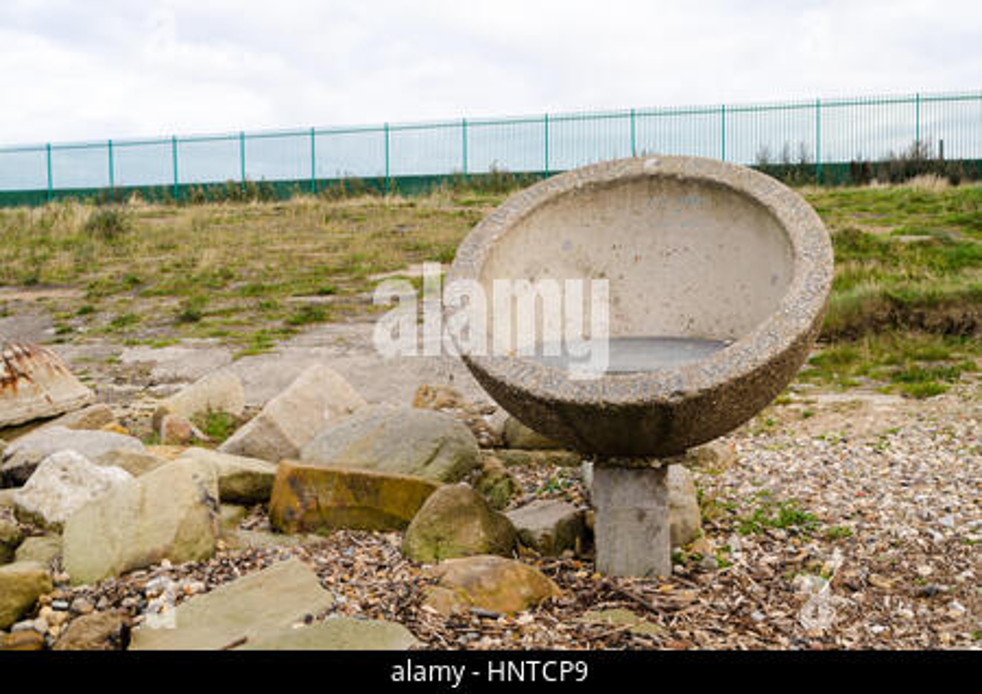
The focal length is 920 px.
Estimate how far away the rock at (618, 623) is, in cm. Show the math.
Opposite edges: (583, 613), (662, 628)
Actual size ≈ 26.6 cm
Apparent size = √((662 - 583)² + (628 - 613)²) = 80 px
Distance = focal length × actual size / apparent size = 920 × 26.6 / 80 = 305.9 cm
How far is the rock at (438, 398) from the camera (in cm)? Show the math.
Opposite edges: (412, 398), (465, 402)
Actual size ≈ 33.1 cm
Apparent size = √((465 - 412)² + (402 - 398)²) = 53 px
Distance = focal length × actual size / apparent size = 920 × 33.1 / 53 = 574.6 cm
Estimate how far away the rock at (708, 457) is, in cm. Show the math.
Opposite edges: (682, 463), (734, 445)
Actual size ≈ 29.0 cm
Apparent size = √((734 - 682)² + (463 - 445)²) = 55 px
Distance = focal length × actual size / apparent size = 920 × 29.0 / 55 = 485.1 cm
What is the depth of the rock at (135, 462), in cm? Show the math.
Opposite edges: (94, 459), (166, 459)
Actual size ≈ 33.2 cm
Apparent size = 166 - 94 = 72 px
Distance = focal length × actual size / apparent size = 920 × 33.2 / 72 = 424.2 cm
